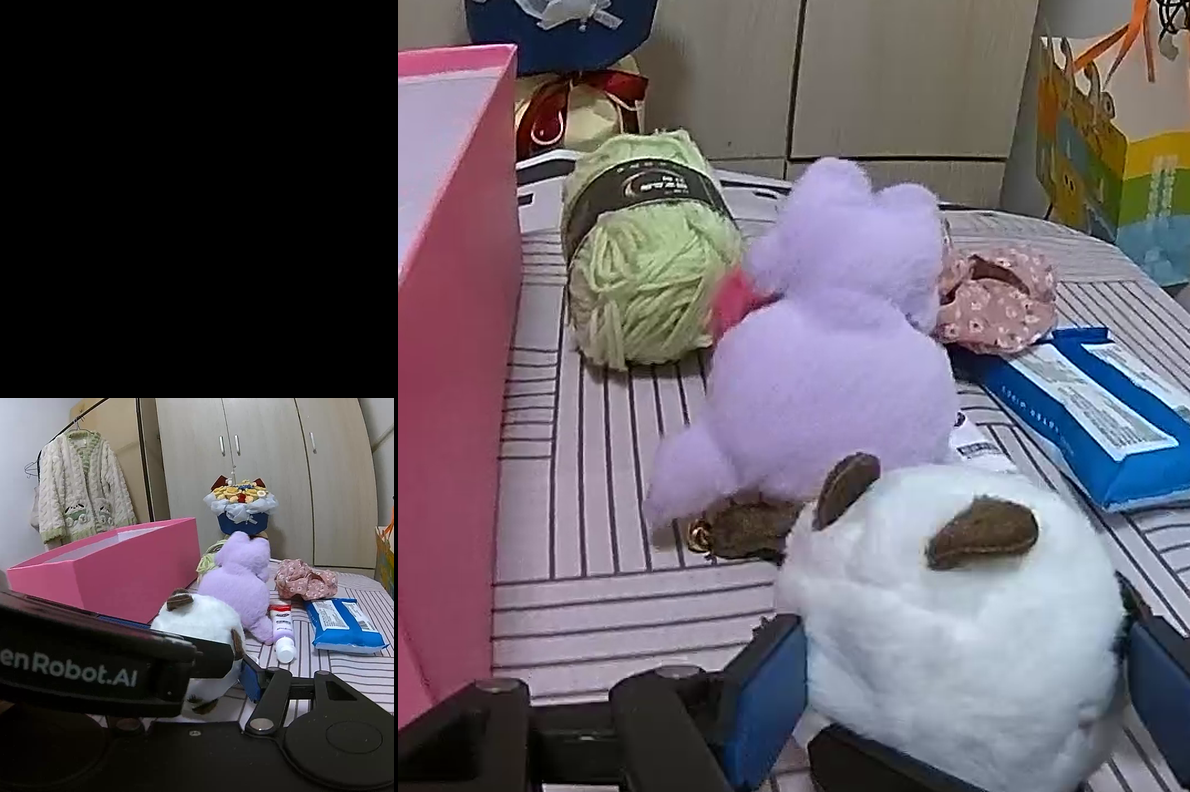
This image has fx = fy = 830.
- is the purple plush at pixel (833, 367) nearer to camera compared to the blue wipes pack at pixel (1121, 414)
A: Yes
B: No
- A
- depth from camera for the green yarn ball at pixel (645, 267)
A: 29.8 cm
B: 44.1 cm
C: 65.2 cm
- A
- Looking from the camera, how much further away is the floral scrunchie at pixel (993, 295) than the spot at pixel (728, 561)?
A: 4.5 cm
B: 9.2 cm
- B
- Give the depth of the spot at pixel (947, 511) relative to the camera.
A: 14.9 cm
B: 2.5 cm
C: 8.2 cm
D: 4.6 cm
- A
- which one closer to camera, the spot at pixel (1088, 348) or the spot at pixel (607, 133)?
A: the spot at pixel (1088, 348)
B: the spot at pixel (607, 133)
- A
- What depth does the camera see the spot at pixel (431, 19) at?
A: 86.7 cm
B: 176.9 cm
C: 42.5 cm
D: 20.8 cm
- A
- Distance from camera to the spot at pixel (987, 289): does it exceed 20 cm?
A: Yes
B: No
- A
